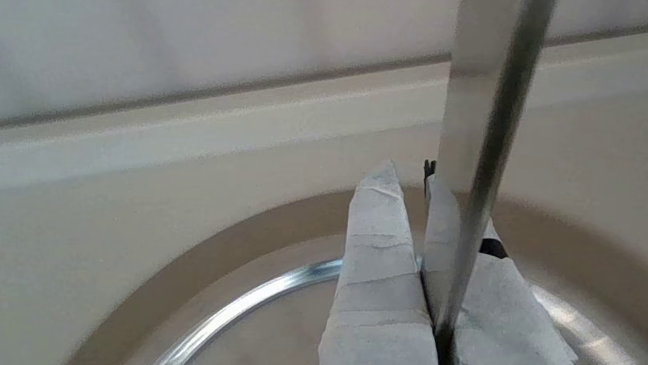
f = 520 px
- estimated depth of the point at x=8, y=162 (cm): 29.8
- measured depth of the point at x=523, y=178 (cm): 26.2
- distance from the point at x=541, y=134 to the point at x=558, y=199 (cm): 4.5
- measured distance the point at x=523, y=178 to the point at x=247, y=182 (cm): 14.5
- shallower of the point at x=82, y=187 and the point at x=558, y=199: point at x=558, y=199
